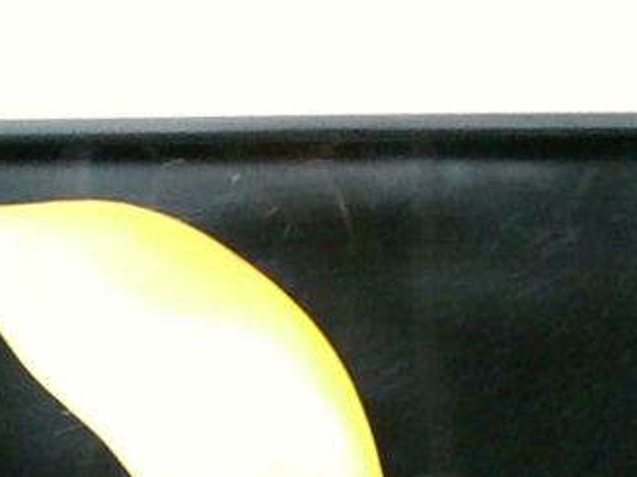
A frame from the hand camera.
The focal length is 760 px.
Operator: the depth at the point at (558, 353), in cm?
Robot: about 29.7cm
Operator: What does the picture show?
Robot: A smooth, curved, overexposed yellow shape appears in front of a dark, scuffed surface, with a bright white area above.
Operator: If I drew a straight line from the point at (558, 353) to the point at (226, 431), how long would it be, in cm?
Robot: about 21.3cm
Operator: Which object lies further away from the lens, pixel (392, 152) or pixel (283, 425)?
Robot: pixel (392, 152)
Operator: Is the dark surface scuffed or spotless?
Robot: Scuffed, with light marks
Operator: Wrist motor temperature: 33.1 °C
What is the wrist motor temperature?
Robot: 33.1 °C
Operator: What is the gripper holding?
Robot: Can't tell; no clear grip is visible
